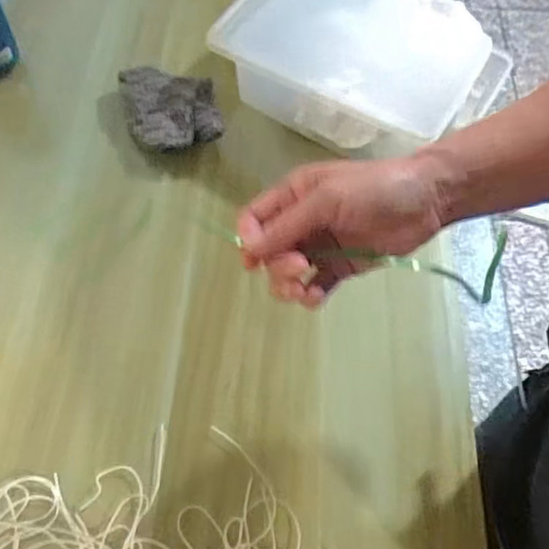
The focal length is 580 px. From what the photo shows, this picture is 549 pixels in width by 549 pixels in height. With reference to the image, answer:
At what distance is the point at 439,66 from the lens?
64.6cm

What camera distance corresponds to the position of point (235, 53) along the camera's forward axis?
638 mm

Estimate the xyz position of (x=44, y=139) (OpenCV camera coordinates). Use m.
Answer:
(-0.340, -0.200, 0.844)

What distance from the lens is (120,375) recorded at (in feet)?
1.99

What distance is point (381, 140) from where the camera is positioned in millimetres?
612

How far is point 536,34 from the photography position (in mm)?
1987

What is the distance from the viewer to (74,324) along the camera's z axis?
0.62 m

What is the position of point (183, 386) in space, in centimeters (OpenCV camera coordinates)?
(-9.4, 11.4, 59.6)

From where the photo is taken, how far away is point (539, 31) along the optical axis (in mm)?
2001

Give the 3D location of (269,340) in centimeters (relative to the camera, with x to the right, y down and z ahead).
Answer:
(-0.5, 6.4, 57.5)

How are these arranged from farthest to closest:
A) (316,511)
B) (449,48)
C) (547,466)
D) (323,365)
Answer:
(449,48), (323,365), (316,511), (547,466)

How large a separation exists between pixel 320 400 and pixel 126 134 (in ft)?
1.27

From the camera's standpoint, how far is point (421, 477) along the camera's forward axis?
541mm

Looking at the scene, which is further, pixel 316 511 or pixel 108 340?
pixel 108 340

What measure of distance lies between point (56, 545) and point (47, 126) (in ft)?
1.93

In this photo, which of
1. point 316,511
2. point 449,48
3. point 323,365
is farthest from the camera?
point 449,48

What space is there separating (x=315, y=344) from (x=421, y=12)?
1.358 ft

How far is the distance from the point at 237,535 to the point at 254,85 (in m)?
0.47

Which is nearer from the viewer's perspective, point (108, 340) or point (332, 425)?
point (332, 425)

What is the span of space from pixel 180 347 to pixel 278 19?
15.31 inches

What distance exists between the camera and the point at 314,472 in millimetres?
532

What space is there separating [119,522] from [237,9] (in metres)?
0.56

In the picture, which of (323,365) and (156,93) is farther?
(156,93)
